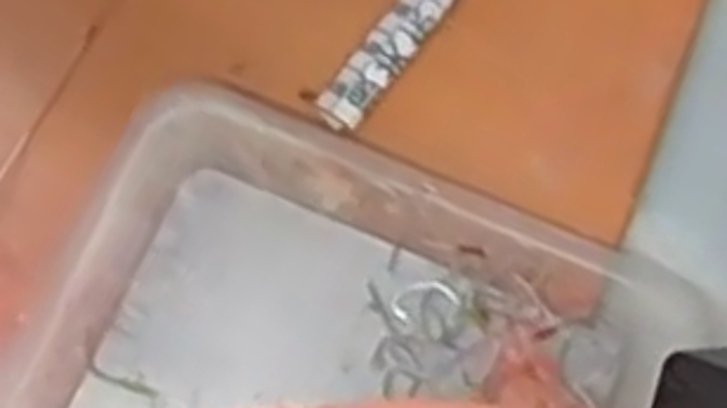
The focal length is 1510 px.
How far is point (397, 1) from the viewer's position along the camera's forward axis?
278mm

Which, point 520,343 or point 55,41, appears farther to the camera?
point 55,41

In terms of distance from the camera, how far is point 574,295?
10.30 inches

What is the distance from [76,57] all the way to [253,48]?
0.03 metres

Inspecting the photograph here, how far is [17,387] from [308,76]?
0.07 m

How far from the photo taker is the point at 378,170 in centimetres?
26.9

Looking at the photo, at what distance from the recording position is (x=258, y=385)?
0.26m

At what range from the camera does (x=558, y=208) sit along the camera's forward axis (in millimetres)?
269

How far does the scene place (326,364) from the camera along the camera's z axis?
261 mm

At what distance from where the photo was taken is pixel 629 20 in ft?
0.90

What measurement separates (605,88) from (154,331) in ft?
0.30

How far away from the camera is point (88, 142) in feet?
0.92

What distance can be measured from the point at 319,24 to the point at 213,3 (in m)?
0.02

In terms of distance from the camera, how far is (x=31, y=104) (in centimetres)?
28.1

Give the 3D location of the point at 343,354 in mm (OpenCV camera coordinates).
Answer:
(-3, 26, 261)

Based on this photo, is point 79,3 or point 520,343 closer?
point 520,343

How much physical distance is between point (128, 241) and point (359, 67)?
2.01 inches

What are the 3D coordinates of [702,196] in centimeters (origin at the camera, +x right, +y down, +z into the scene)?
(6.1, -0.1, 26.8)

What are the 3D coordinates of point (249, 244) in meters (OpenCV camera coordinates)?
(-0.020, 0.007, 0.267)

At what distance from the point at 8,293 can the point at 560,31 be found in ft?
0.36
